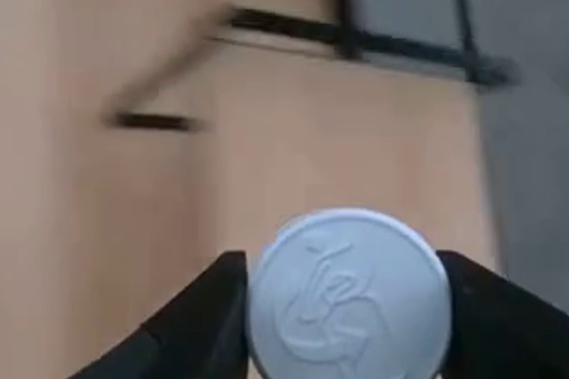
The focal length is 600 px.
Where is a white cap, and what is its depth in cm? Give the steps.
Pixel: (351, 310)
Endpoints: (248, 315), (451, 315)
Size in pixels = 451 − 248 = 203 px
Real size ≈ 3.1 cm
Distance from the camera = focal length × real size / size in pixels = 600 × 3.1 / 203 = 9.2 cm
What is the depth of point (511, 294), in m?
0.087
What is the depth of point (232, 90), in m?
0.297
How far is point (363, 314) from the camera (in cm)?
9.0
